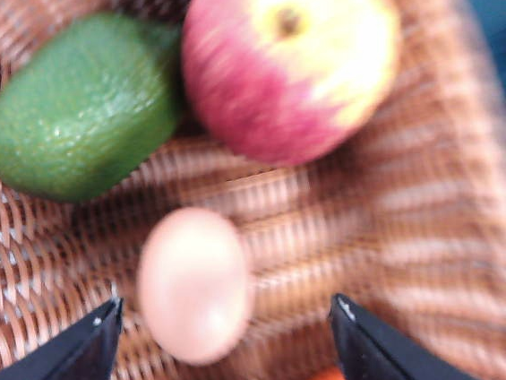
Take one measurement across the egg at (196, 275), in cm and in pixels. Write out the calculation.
Actual span ≈ 5.9 cm
Edge pixels: (196, 207), (196, 365)
Span in pixels = 365 − 207 = 158 px
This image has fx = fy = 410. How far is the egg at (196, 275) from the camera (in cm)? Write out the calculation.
Distance = focal length × actual span ÷ span in pixels = 410 × 5.9 ÷ 158 = 15.3 cm
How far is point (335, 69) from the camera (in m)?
0.12
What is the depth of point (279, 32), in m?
0.12
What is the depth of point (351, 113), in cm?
12.7
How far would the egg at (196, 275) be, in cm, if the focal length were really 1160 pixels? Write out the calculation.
Distance = focal length × actual span ÷ span in pixels = 1160 × 5.9 ÷ 158 = 43.3 cm
